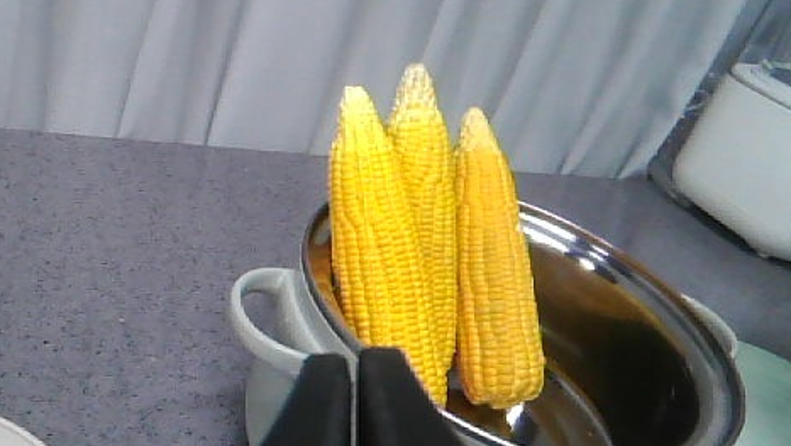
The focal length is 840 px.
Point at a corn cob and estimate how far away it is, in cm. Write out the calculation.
Location: (502, 360)
Endpoints: (499, 144), (501, 407)
Apparent size = √((501 - 499)² + (407 - 144)²) = 263 px
True size ≈ 15.5 cm
Distance from the camera = focal length × true size / apparent size = 840 × 15.5 / 263 = 49.5 cm
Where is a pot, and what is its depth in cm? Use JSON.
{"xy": [646, 358], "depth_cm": 48.7}
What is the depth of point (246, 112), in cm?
79.0
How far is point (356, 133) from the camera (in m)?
0.437
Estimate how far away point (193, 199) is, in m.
0.703
